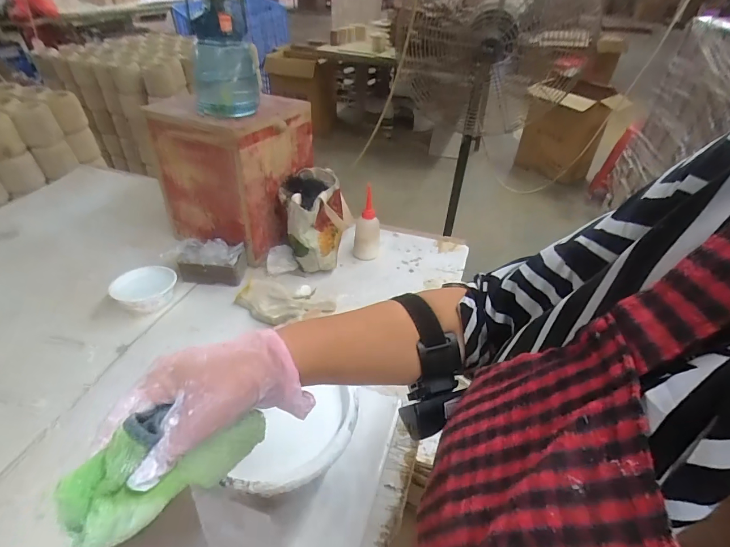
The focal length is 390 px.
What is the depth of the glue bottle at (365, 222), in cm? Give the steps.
Opposite edges: (370, 184), (361, 260)
True size ≈ 17.8 cm
Apparent size = sqrt((370 - 361)^2 + (260 - 184)^2) = 77 px
Depth = focal length * true size / apparent size = 390 * 17.8 / 77 = 90.2 cm
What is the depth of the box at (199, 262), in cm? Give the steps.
Opposite edges: (161, 256), (247, 262)
True size ≈ 18.4 cm
Apparent size = sqrt((247 - 161)^2 + (262 - 256)^2) = 86 px
Depth = focal length * true size / apparent size = 390 * 18.4 / 86 = 83.4 cm
